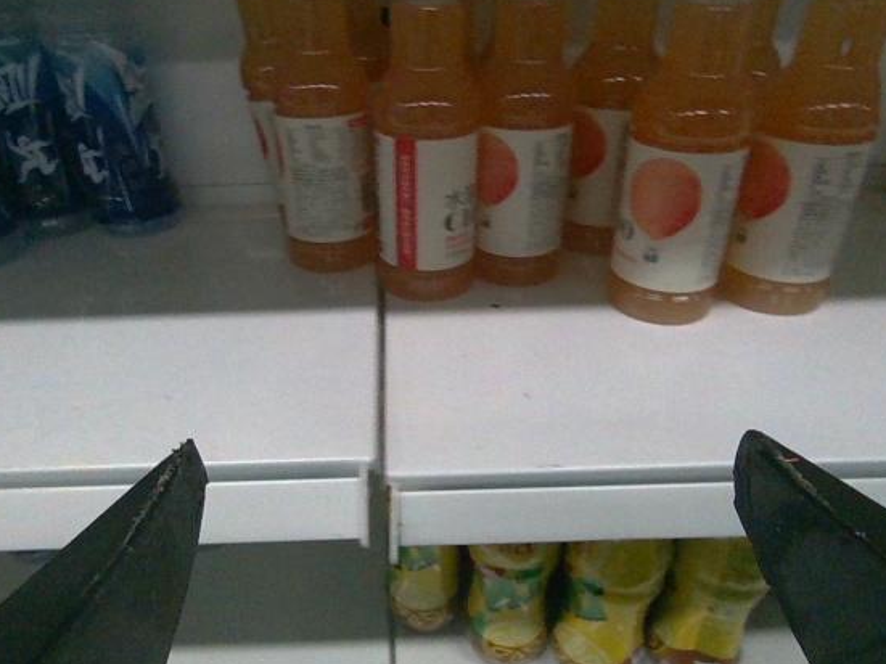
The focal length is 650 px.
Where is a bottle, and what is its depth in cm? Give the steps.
Location: (819, 111)
Opposite edges: (760, 111), (875, 136)
Apparent size = √((875 − 760)² + (136 − 111)²) = 118 px
Actual size ≈ 5.9 cm
Distance from the camera = focal length × actual size / apparent size = 650 × 5.9 / 118 = 32.5 cm
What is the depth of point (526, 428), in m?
0.31
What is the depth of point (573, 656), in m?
0.46
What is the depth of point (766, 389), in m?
0.34
